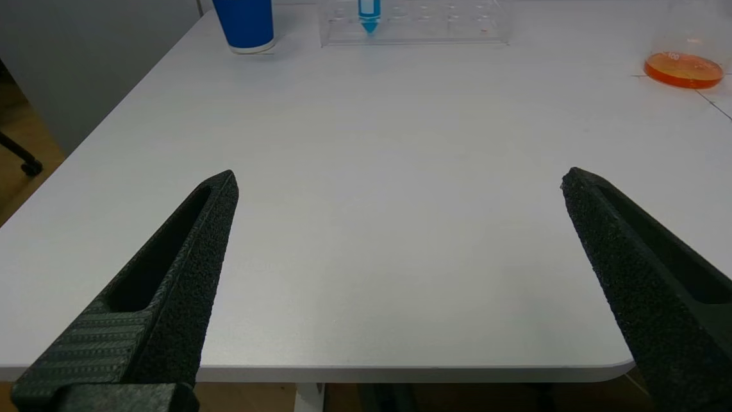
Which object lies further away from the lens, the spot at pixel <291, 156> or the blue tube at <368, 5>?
blue tube at <368, 5>
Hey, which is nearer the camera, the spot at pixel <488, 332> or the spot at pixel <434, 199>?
spot at pixel <488, 332>
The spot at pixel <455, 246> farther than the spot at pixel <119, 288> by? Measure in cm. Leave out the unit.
18.7
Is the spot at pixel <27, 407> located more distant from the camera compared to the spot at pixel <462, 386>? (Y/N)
N
